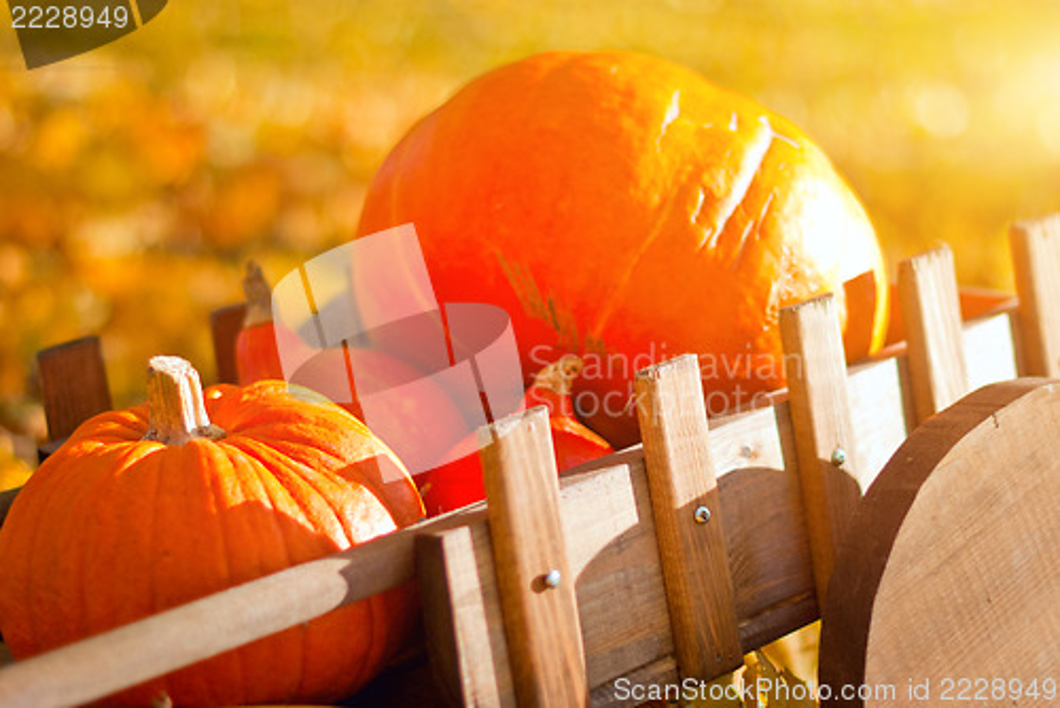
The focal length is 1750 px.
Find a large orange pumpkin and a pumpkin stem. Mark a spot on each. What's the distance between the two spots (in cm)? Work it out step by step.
Large orange pumpkin: at (630, 223), depth ≈ 115.5 cm
Pumpkin stem: at (177, 403), depth ≈ 96.4 cm
Offset across the image ≈ 28.5 cm
Depth offset = 115.5 − 96.4 = 19.1 cm
Straight-line distance = √(offset across the image² + depth offset²) = √(28.5² + 19.1²) = 34.3 cm
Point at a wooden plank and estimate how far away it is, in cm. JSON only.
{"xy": [687, 516], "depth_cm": 98.1}
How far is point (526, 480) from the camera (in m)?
0.904
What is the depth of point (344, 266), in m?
1.249
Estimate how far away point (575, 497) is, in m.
0.944
